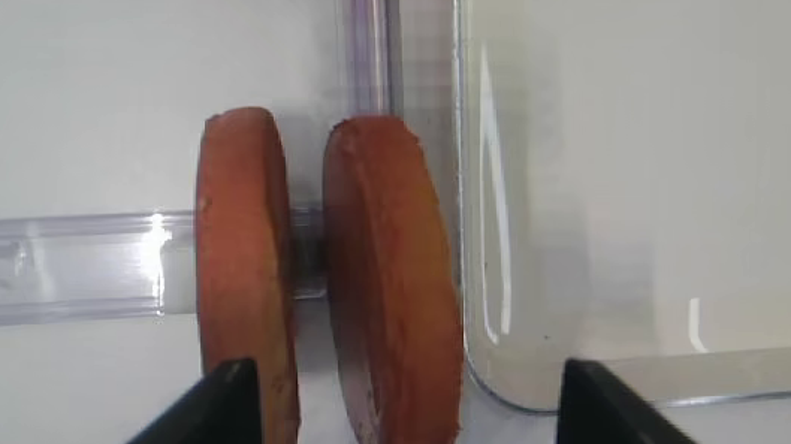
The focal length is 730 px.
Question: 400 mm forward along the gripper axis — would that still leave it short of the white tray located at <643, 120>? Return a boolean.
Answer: false

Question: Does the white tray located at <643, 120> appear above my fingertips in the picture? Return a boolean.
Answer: true

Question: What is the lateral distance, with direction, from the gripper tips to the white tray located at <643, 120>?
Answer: right by 85 mm

